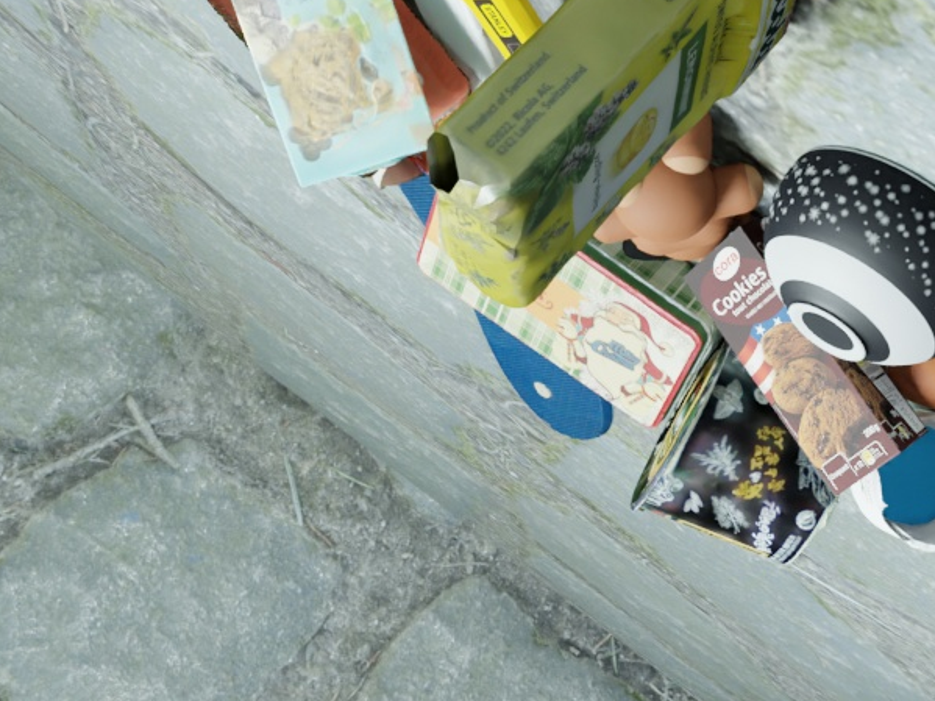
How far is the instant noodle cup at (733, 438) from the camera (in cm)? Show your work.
Edges: (729, 348), (633, 507)
Actual size ≈ 12.3 cm
Size in pixels = √((729 - 633)² + (507 - 348)²) = 186 px
Focal length ≈ 1430 px
Distance = focal length · actual size / size in pixels = 1430 · 12.3 / 186 = 94.6 cm
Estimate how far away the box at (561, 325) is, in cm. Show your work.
Edges: (428, 211), (685, 382)
Actual size ≈ 20.3 cm
Size in pixels = √((685 - 428)² + (382 - 211)²) = 309 px
Distance = focal length · actual size / size in pixels = 1430 · 20.3 / 309 = 93.9 cm
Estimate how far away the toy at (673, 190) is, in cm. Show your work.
Edges: (595, 238), (712, 124)
Actual size ≈ 8.8 cm
Size in pixels = √((712 - 595)² + (238 - 124)²) = 163 px
Distance = focal length · actual size / size in pixels = 1430 · 8.8 / 163 = 77.2 cm
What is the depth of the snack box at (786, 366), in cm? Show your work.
Edges: (717, 247), (888, 462)
Actual size ≈ 14.5 cm
Size in pixels = √((888 - 717)² + (462 - 247)²) = 275 px
Distance = focal length · actual size / size in pixels = 1430 · 14.5 / 275 = 75.4 cm
